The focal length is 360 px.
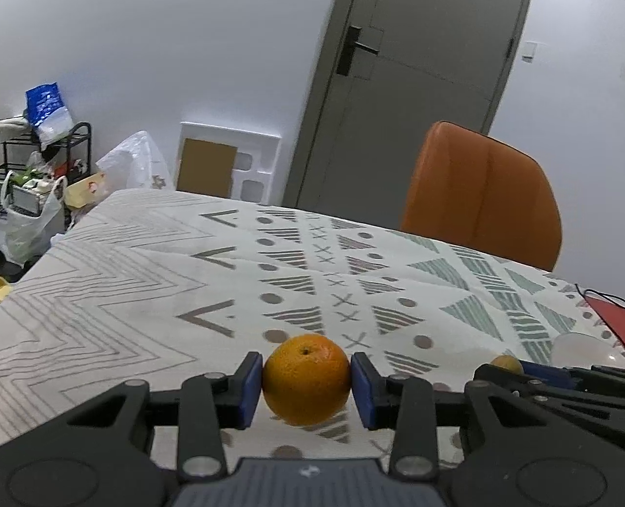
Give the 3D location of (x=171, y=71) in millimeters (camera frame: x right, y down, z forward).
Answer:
(-618, -814, 1374)

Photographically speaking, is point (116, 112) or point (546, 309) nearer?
point (546, 309)

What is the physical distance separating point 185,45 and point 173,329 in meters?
1.52

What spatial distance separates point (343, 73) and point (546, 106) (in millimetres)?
885

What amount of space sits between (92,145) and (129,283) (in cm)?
162.8

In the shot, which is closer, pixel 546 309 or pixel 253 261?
pixel 253 261

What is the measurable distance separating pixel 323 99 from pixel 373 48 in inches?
12.83

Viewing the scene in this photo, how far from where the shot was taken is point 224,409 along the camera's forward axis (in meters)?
0.10

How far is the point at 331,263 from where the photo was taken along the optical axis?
1.227ft

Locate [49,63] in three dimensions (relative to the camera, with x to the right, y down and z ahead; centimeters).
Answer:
(-126.0, -94.9, 122.7)

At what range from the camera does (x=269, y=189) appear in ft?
5.44

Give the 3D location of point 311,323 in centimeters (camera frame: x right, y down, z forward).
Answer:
(-0.1, 5.5, 28.3)

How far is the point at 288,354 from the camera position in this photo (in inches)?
5.53

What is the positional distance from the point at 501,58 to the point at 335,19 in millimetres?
819

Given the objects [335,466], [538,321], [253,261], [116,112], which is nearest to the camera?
[335,466]

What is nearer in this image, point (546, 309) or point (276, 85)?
point (546, 309)

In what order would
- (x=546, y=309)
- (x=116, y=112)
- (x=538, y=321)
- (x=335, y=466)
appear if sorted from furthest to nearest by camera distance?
(x=116, y=112), (x=546, y=309), (x=538, y=321), (x=335, y=466)

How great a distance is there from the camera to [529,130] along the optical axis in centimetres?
130.0

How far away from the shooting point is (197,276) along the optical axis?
0.987ft

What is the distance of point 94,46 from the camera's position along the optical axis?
4.082ft

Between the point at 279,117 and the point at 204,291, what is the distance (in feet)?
4.60

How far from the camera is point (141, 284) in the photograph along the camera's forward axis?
27.1 cm

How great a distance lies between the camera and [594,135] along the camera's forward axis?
93.0 cm
